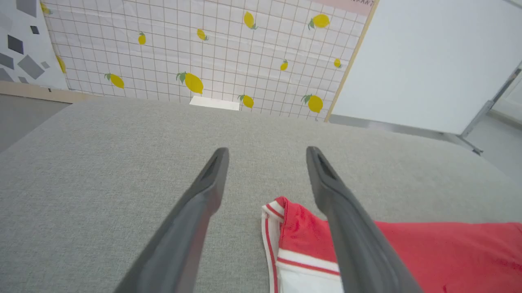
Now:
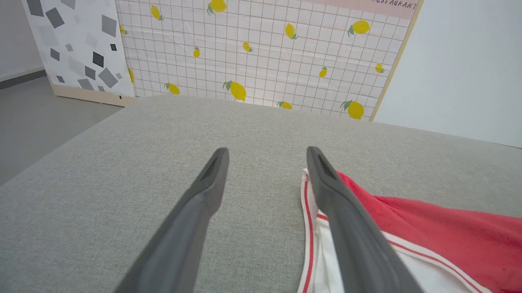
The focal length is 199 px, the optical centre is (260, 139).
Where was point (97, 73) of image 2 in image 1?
[15, 61]
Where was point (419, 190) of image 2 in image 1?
[379, 205]
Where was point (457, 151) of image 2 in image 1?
[408, 154]
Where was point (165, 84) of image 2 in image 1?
[106, 75]
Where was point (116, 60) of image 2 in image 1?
[39, 45]
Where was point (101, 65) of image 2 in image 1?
[20, 51]
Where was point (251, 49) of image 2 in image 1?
[207, 38]
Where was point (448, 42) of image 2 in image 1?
[398, 38]
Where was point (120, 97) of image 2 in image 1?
[49, 89]
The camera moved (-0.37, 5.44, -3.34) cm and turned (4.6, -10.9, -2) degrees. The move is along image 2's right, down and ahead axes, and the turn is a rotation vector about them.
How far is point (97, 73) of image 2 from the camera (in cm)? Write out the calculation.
In image 1: (15, 61)
Lens distortion: too large to triangulate
Depth ≈ 104.2 cm
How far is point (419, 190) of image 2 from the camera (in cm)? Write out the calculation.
In image 1: (379, 205)
Lens distortion: small
With the camera's turn undone = (379, 205) rotated by (-4.6, 10.9, 2) degrees = (440, 241)
Disparity in y = 241 - 190 = 51 px
Pixels from centre = 241 - 139 = 102 px
Depth = (focal length × move down - pixels from centre × move ahead) / disparity = (199 × 5.44 - 102 × (-3.34)) / 51 = (1082.56 - (-340.68)) / 51 = 1423.24 / 51 = 27.9 cm
